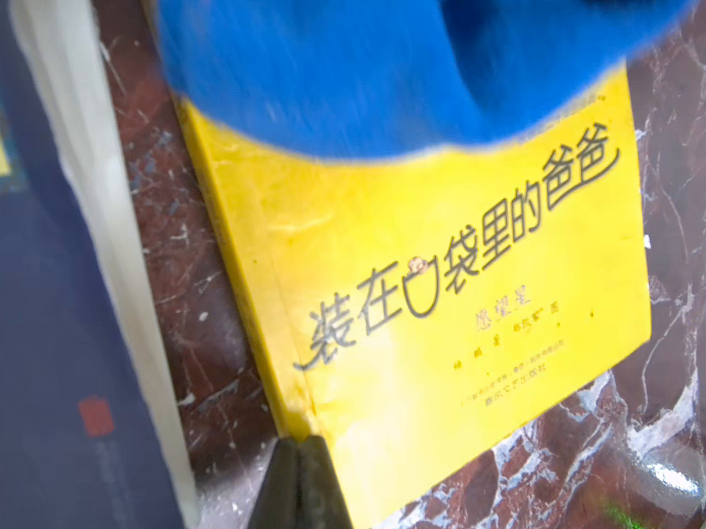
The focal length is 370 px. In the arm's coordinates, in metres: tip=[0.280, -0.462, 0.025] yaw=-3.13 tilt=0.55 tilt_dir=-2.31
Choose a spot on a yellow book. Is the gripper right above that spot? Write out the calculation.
Yellow book: pixel (442, 280)
Spot straight below the gripper: (296, 449)
Error right in the image ≈ 0.043 m
Error up in the image ≈ 0.039 m
Image right, in the arm's axes = (cos(yaw), sin(yaw)) = (cos(-3.13), sin(-3.13)) = (-1.000, -0.012)
Image up, in the arm's axes = (-sin(yaw), cos(yaw)) = (0.012, -1.000)
Move = error right × image right + error up × image up = 0.043 × (-1.000, -0.012) + 0.039 × (0.012, -1.000) = (-0.043, -0.040) m
Goal = tip + move = (0.280, -0.462) + (-0.043, -0.040) = (0.237, -0.502) m
Distance to move = √((-0.043)² + (-0.040)²) = 0.059 m
Lined up (within 0.02 m)? 0.059 ≥ 0.02, so no
